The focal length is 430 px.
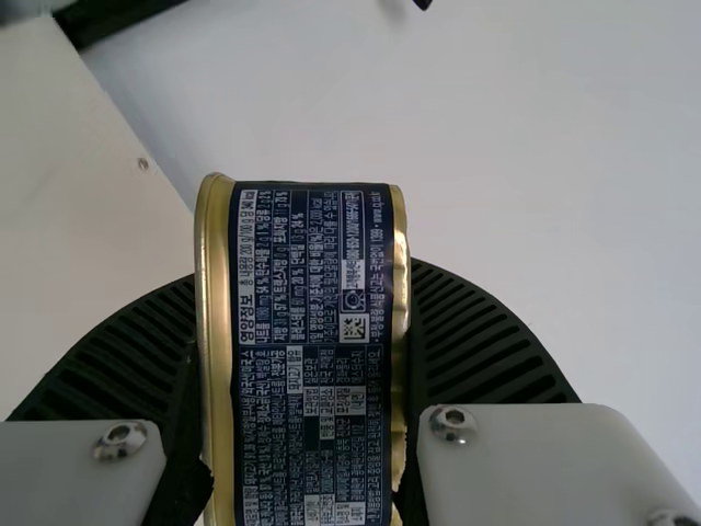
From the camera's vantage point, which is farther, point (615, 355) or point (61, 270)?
point (615, 355)

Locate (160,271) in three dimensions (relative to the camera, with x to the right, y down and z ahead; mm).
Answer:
(-235, 19, 527)

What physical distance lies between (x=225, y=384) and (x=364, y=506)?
44 millimetres

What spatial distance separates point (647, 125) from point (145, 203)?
583 millimetres

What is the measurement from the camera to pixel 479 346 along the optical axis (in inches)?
3.65

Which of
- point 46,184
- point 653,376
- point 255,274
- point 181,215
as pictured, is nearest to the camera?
point 255,274

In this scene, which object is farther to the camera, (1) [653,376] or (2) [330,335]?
(1) [653,376]

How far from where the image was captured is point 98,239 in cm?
45.2

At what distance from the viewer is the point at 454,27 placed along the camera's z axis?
416 millimetres

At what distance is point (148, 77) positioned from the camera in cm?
51.4

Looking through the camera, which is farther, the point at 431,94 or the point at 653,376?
the point at 653,376

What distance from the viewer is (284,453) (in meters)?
0.098

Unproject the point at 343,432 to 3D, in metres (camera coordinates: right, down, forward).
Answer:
(-0.002, 0.041, 0.098)

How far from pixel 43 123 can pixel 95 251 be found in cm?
13.2

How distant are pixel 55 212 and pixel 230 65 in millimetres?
242

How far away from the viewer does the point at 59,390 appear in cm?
7.8

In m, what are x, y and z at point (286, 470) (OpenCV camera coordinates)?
(-0.015, 0.050, 0.098)

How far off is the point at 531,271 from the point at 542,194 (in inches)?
5.49

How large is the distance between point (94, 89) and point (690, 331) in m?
0.857

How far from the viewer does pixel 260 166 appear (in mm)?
573

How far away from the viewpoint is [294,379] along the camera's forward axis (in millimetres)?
97

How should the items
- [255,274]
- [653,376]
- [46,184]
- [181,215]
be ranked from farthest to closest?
[653,376], [181,215], [46,184], [255,274]

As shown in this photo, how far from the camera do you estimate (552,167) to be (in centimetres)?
49.7
